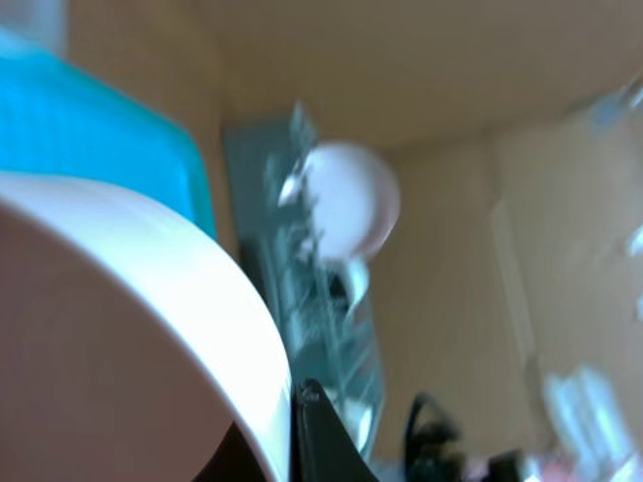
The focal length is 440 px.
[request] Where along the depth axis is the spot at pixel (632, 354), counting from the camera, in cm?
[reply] ~101.2 cm
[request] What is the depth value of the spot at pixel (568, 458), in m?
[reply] ~1.000 m
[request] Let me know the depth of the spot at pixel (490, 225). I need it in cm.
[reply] ~111.1 cm
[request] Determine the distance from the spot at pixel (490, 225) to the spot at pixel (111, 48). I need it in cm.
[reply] ~97.4 cm
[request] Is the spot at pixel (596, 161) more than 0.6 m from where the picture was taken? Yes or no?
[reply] yes
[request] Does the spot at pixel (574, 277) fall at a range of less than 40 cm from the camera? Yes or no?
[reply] no
